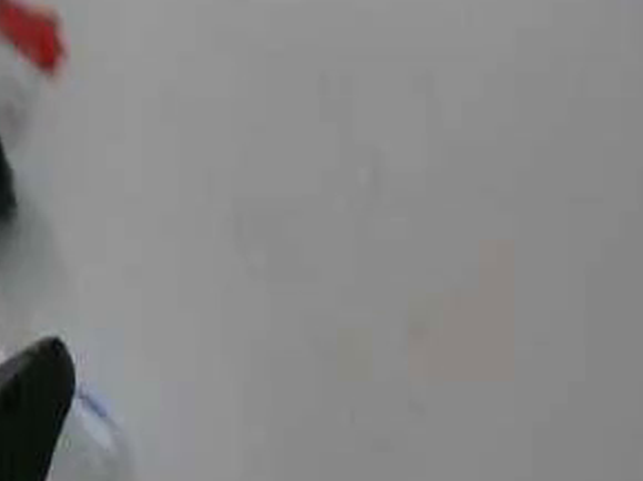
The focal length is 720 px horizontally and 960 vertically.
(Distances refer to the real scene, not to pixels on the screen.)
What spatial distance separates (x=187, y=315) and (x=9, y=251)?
126 millimetres

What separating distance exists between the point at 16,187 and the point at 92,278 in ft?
0.236

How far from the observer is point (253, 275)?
492 mm

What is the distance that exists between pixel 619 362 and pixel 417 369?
139mm

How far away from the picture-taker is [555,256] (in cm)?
50.6

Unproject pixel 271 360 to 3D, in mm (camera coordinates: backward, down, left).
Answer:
(-482, 61, 34)

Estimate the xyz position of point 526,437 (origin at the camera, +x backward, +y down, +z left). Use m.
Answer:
(-0.483, 0.100, -0.138)

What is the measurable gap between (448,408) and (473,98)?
165 mm

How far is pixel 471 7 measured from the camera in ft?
1.759

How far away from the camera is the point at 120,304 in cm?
48.2

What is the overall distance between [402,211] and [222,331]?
0.138m

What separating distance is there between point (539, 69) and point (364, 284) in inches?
6.78

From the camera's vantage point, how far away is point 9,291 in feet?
1.571

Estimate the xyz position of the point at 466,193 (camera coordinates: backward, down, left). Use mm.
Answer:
(-511, -23, -101)

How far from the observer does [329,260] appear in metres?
0.497

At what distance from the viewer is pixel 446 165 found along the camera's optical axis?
514mm

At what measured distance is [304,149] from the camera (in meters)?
0.510

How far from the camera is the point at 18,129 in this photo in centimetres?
50.1
